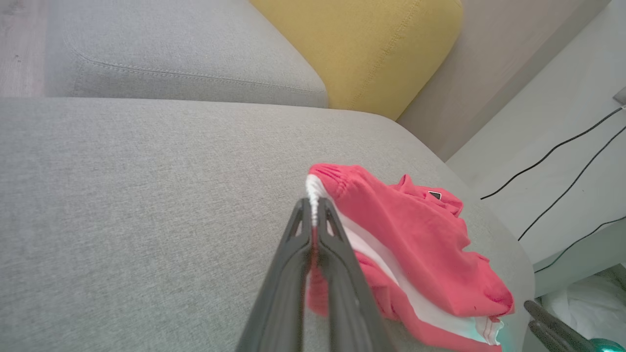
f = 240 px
- Work out how far pixel [182, 33] is from the camera's viewpoint. Report lengths in centimetres. Just the number.
= 43.7
- How far is pixel [69, 122] away from pixel [543, 214]? Report lengths in centimetres. Just the number.
= 121.0
- Distance to pixel [543, 214] exceeds distance to pixel [69, 122] by how much? Report lengths in centimetres. Just the number.
= 61.9
- What is the distance between the camera and pixel [219, 208]? Report lengths in centimetres. Just the number.
= 20.0
- depth from camera for pixel [233, 42]
Report lengths in centimetres. Just the number.
= 50.3
- Measure the straight-line distance from pixel [420, 82] to pixel [182, 33]. Report lengths in centimetres. Just the number.
= 67.6
- Can you tell how far pixel [420, 82] is from the camera? Report lengths in centimetres. Just the number.
= 76.0
- Quick one: depth of pixel [297, 62]? Report lengths in centimetres. Just the number.
= 63.3
